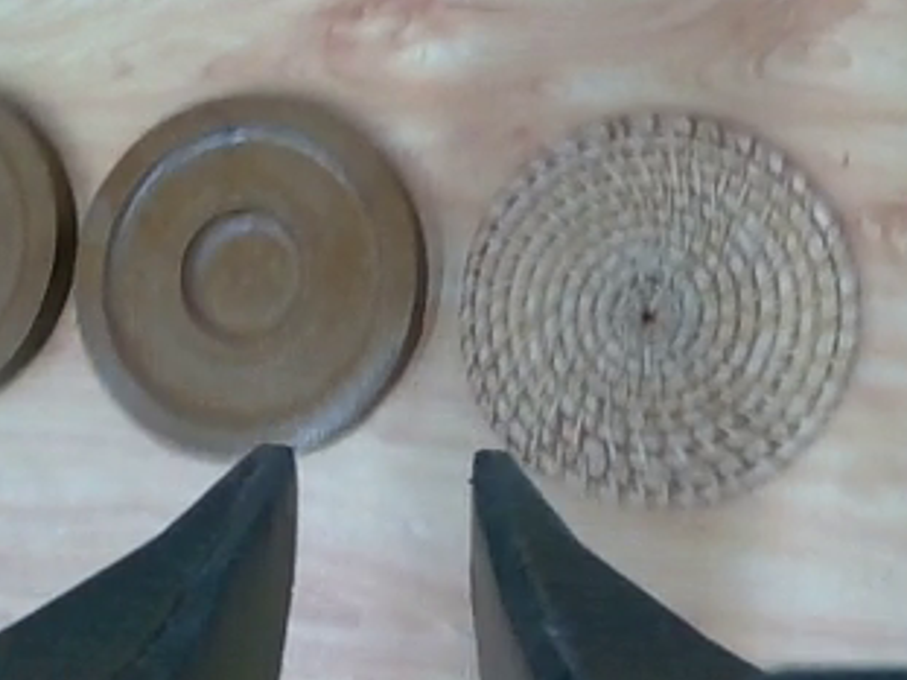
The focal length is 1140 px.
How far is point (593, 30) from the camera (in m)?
0.324
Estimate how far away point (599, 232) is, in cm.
31.4
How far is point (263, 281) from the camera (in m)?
0.335
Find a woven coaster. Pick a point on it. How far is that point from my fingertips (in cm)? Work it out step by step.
Where the fingertips would meet: pixel (379, 477), depth ≈ 14.9 cm
Woven coaster: pixel (660, 278), depth ≈ 30.8 cm
Ahead = object depth - fingertip depth = 30.8 - 14.9 = 15.9 cm
Right of the fingertips ≈ 6.9 cm
Down from the fingertips ≈ -3.3 cm
Distance = √(ahead² + right² + down²) = √(15.9² + 6.9² + (-3.3)²) = 17.6 cm
